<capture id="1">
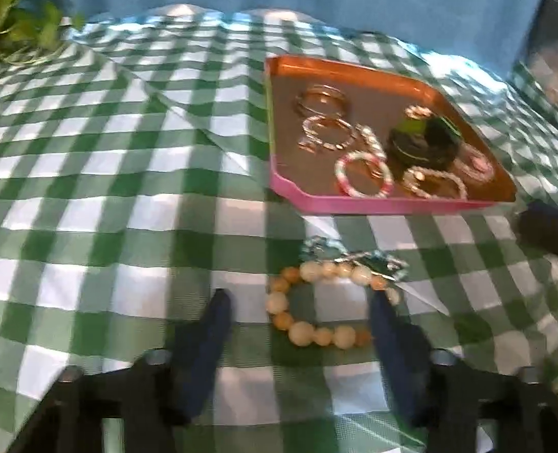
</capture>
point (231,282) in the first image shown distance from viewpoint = 178 mm.
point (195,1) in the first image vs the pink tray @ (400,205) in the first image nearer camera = The pink tray @ (400,205) in the first image.
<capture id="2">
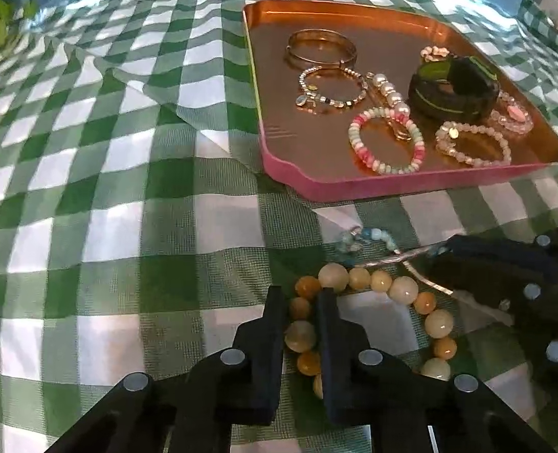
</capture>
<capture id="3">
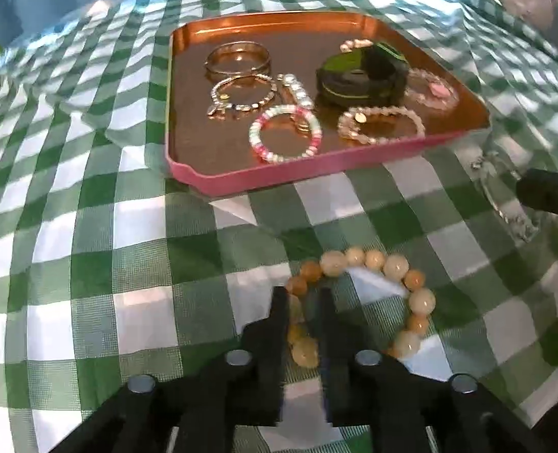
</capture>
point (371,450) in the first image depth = 125 mm.
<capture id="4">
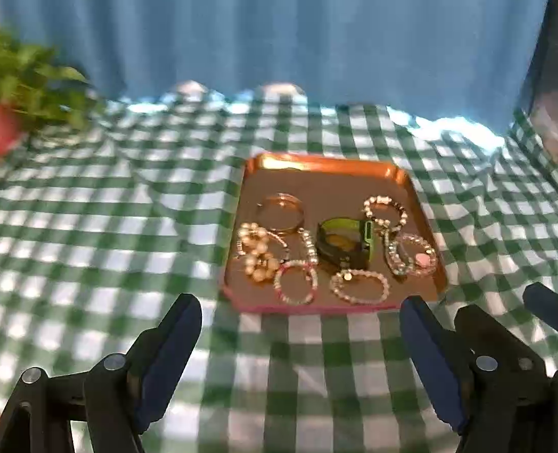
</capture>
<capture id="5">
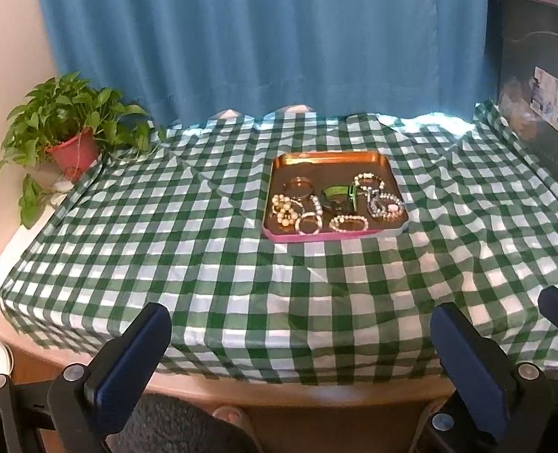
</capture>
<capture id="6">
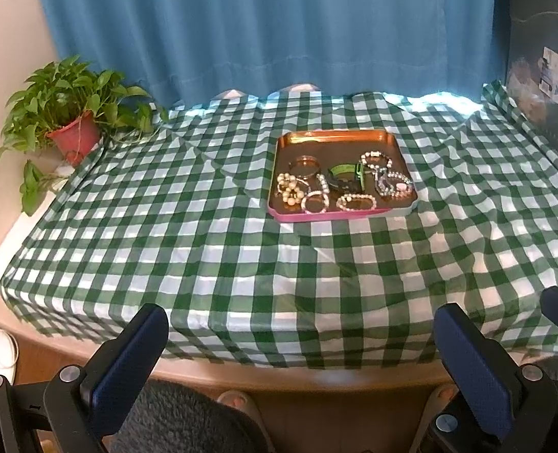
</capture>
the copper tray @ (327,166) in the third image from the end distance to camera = 472 mm.
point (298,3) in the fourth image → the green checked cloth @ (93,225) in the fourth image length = 524 mm.
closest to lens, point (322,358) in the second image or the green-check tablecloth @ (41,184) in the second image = Point (322,358) in the second image.
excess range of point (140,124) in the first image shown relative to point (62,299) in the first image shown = 109 mm.
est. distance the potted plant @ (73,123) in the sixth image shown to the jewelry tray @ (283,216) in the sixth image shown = 589 mm.
